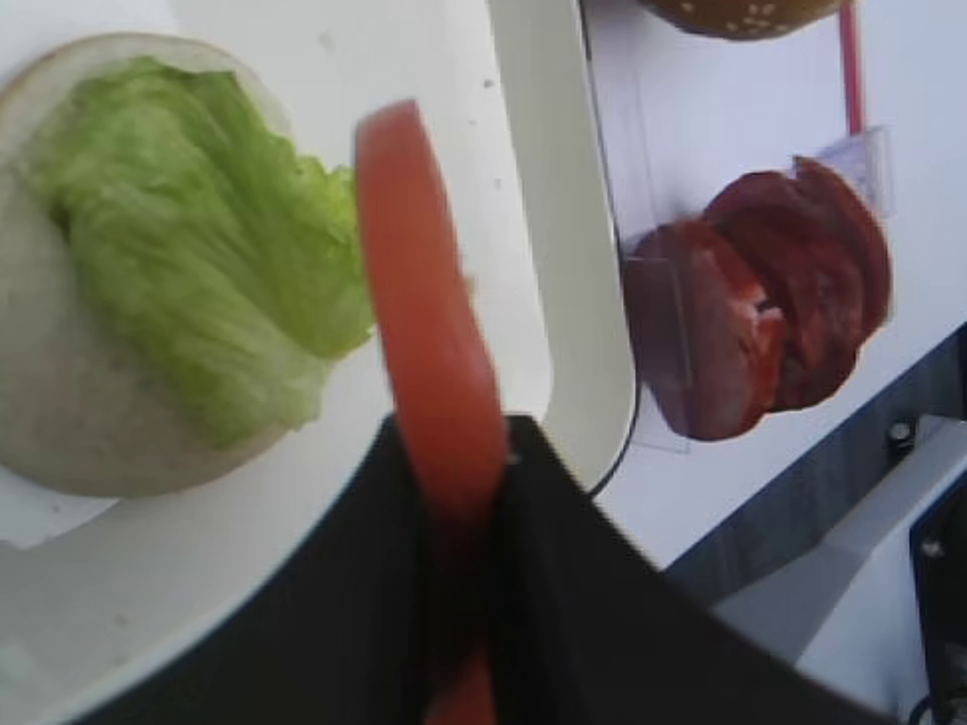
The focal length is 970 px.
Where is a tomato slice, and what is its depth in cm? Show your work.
Position in the image: (441, 374)
Endpoints: (406, 446), (505, 433)
Span in pixels = √((505 - 406)² + (446 - 433)²) = 100 px
True span ≈ 1.0 cm
Depth = focal length × true span / span in pixels = 970 × 1.0 / 100 = 9.7 cm
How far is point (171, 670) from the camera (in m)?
0.066
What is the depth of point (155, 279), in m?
0.180
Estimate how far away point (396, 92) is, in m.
0.240
